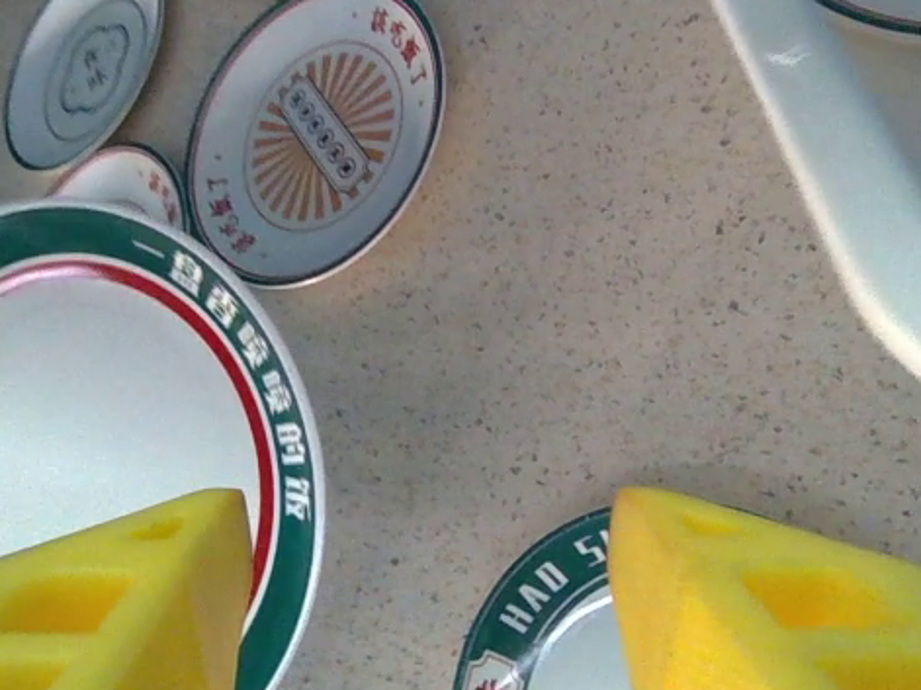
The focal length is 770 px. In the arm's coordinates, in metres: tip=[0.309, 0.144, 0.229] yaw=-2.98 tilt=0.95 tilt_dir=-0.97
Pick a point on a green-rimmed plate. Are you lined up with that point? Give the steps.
Green-rimmed plate: at (542, 640)
Going straight down, the gripper lands at: (749, 527)
Offset right in the picture ~ -0.079 m
Offset up in the picture ~ -0.039 m
Picture right, in the arm's axes = (cos(yaw), sin(yaw)) = (cos(-2.98), sin(-2.98)) = (-0.987, -0.161)
Picture up, in the arm's axes = (-sin(yaw), cos(yaw)) = (0.161, -0.987)
Move = offset right * picture right + offset up * picture up = -0.079 * (-0.987, -0.161) + (-0.039) * (0.161, -0.987) = (0.072, 0.051) m
New position = tip + move = (0.309, 0.144) + (0.072, 0.051) = (0.381, 0.195) m
Distance to move = sqrt(0.072**2 + 0.051**2) = 0.088 m
Lined up (within 0.02 m)? 0.088 >= 0.02, so no
